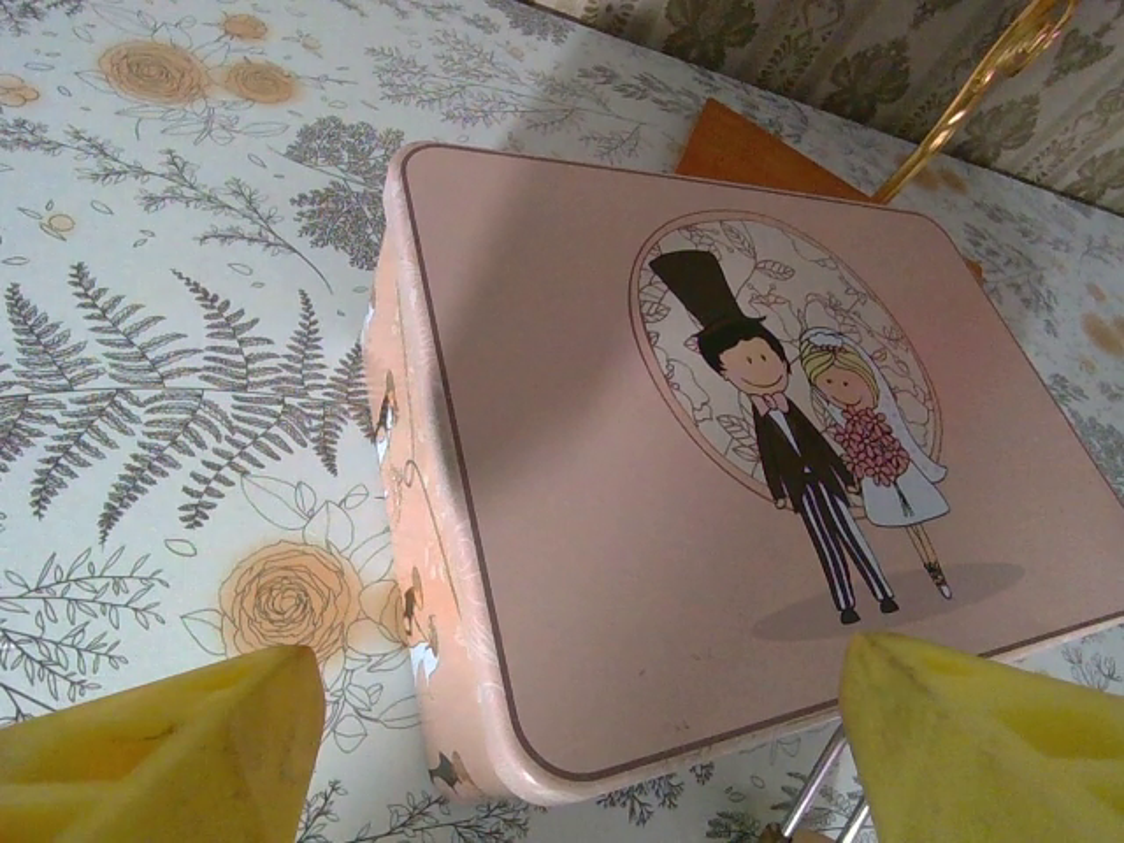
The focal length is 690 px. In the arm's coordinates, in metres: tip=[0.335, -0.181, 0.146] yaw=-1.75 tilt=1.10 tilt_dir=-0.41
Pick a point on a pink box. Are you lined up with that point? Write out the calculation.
Pink box: at (708, 429)
Going straight down, the gripper lands at: (481, 734)
Offset right in the image ≈ 0.057 m
Offset up in the image ≈ 0.079 m
Image right, in the arm's axes = (cos(yaw), sin(yaw)) = (cos(-1.75), sin(-1.75)) = (-0.178, -0.984)
Image up, in the arm's axes = (-sin(yaw), cos(yaw)) = (0.984, -0.178)
Move = offset right * image right + offset up * image up = 0.057 * (-0.178, -0.984) + 0.079 * (0.984, -0.178) = (0.068, -0.070) m
Goal = tip + move = (0.335, -0.181) + (0.068, -0.070) = (0.403, -0.251) m
Length of the move = sqrt(0.068^2 + (-0.070)^2) = 0.098 m
Lined up (within 0.02 m)? 0.098 >= 0.02, so no
